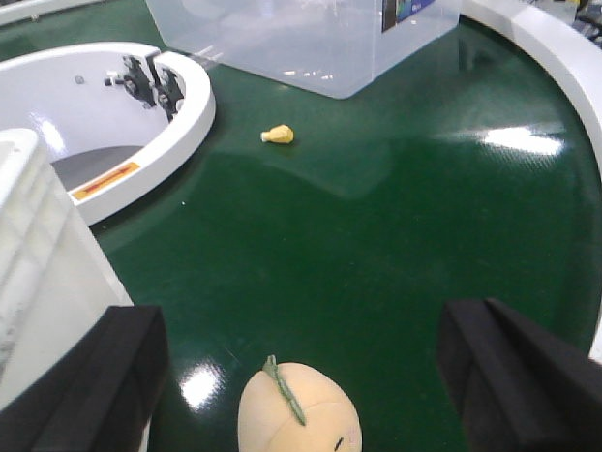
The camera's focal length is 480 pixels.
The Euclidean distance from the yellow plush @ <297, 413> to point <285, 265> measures 8.0 in.
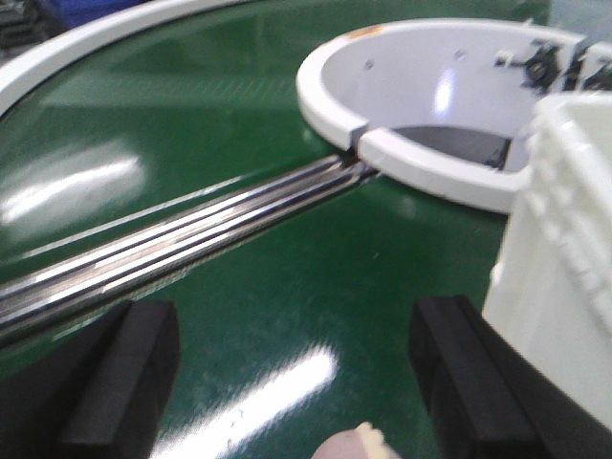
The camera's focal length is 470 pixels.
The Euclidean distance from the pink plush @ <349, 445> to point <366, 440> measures 0.5 in.
